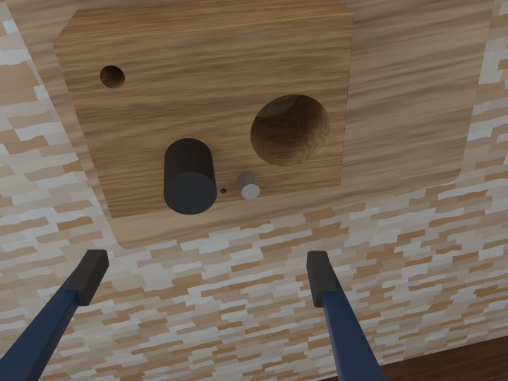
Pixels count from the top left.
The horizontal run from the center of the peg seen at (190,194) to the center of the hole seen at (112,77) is 62 millimetres.
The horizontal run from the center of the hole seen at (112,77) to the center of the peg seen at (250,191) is 98 millimetres.
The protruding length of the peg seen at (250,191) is 14 millimetres.
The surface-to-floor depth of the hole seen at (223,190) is 5 millimetres.
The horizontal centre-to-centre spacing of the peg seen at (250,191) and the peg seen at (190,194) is 39 millimetres.
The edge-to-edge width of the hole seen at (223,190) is 4 millimetres.
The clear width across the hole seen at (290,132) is 48 millimetres.
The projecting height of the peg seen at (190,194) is 35 millimetres.
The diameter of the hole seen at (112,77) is 12 millimetres.
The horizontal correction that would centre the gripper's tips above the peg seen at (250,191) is 56 millimetres.
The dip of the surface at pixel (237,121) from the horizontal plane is 0 deg.
